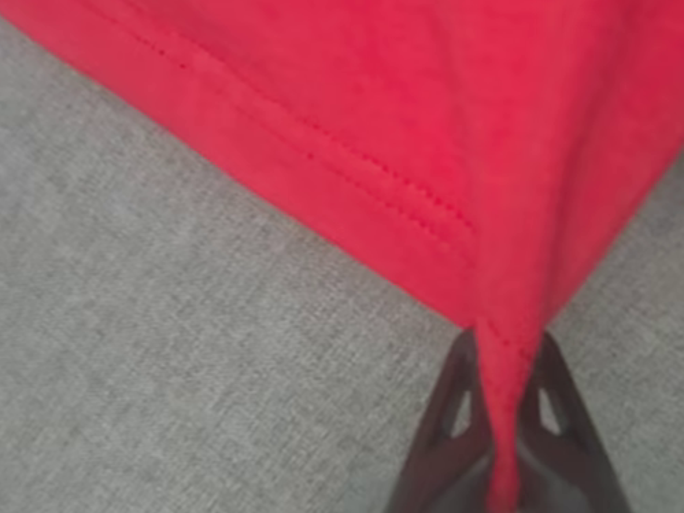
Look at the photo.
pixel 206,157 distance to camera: 15 cm.
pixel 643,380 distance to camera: 12 cm.
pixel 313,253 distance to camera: 14 cm.
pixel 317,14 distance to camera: 13 cm.
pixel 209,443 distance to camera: 15 cm.
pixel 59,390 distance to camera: 16 cm.
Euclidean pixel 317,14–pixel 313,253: 4 cm.
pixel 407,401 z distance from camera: 13 cm.
